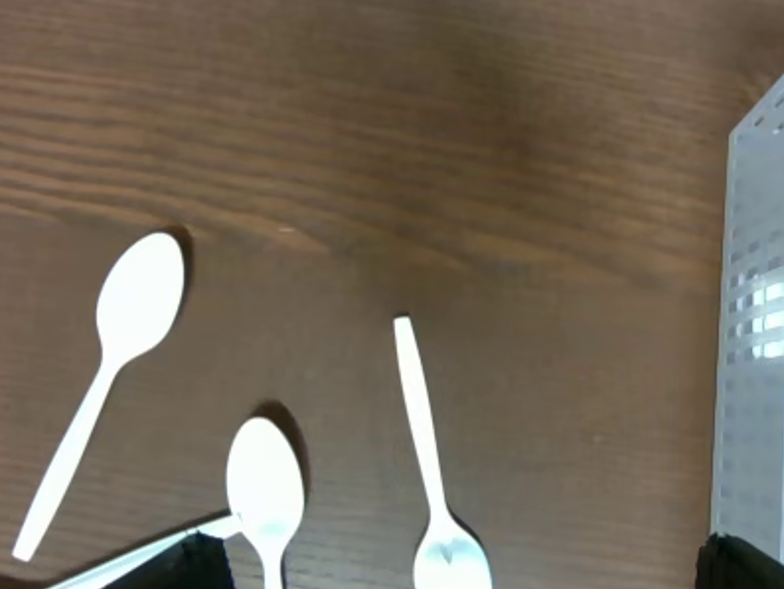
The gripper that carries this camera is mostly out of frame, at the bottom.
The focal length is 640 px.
In image terms, is the white plastic spoon at (265, 479) left of the end effector? True or false?
true
Let me know the depth of the white plastic spoon at (265, 479).
~31.1 centimetres
